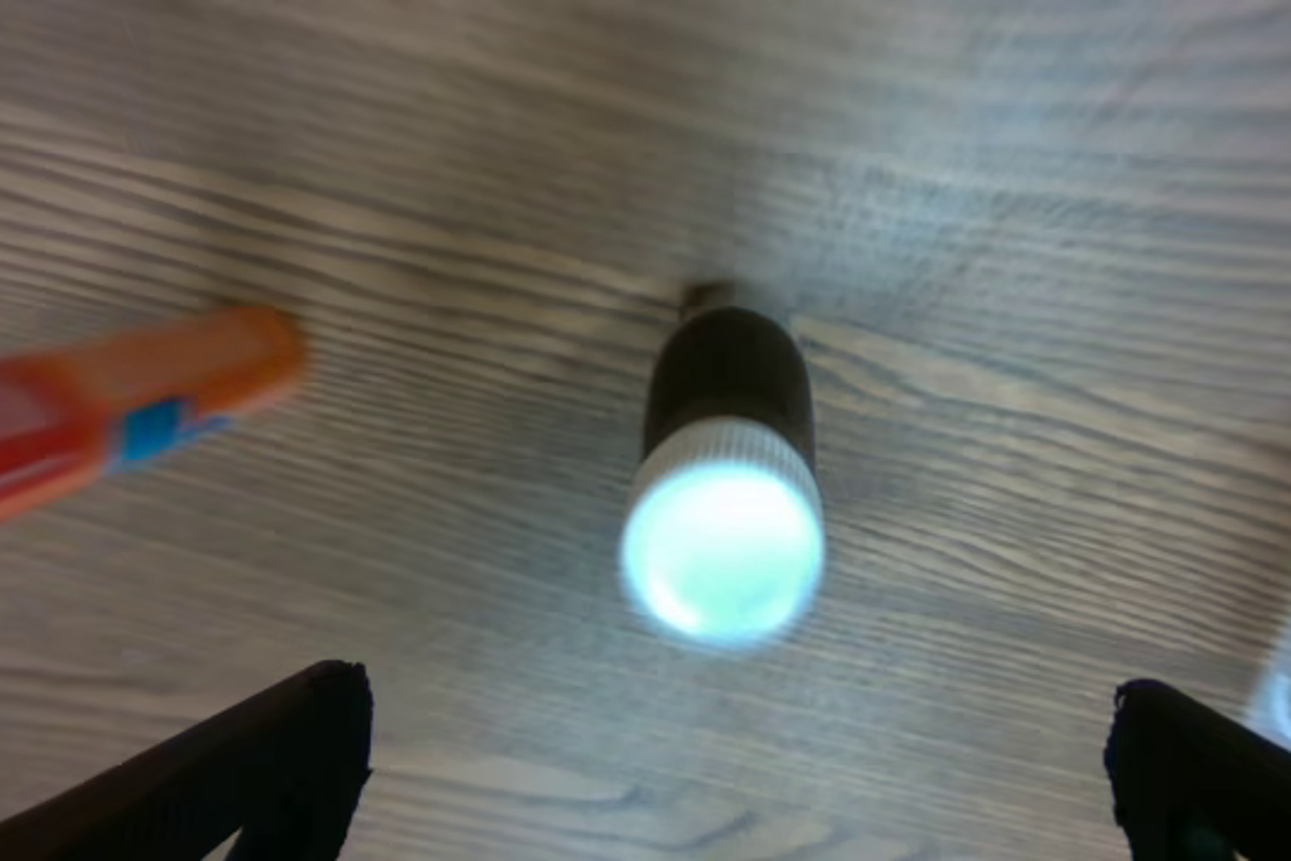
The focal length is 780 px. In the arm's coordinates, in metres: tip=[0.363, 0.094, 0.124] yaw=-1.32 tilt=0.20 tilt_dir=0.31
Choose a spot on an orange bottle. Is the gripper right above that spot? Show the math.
Orange bottle: at (82, 407)
Spot straight below the gripper: (732, 621)
Gap right in the picture ≈ -0.124 m
Gap up in the picture ≈ 0.023 m
Picture right, in the arm's axes = (cos(yaw), sin(yaw)) = (cos(-1.32), sin(-1.32)) = (0.248, -0.969)
Picture up, in the arm's axes = (-sin(yaw), cos(yaw)) = (0.969, 0.248)
Move = gap right · picture right + gap up · picture up = -0.124 · (0.248, -0.969) + 0.023 · (0.969, 0.248) = (-0.008, 0.126) m
New position = tip + move = (0.363, 0.094) + (-0.008, 0.126) = (0.355, 0.220) m
Distance to move = √((-0.008)² + 0.126²) = 0.126 m
Lined up (within 0.02 m)? 0.126 ≥ 0.02, so no
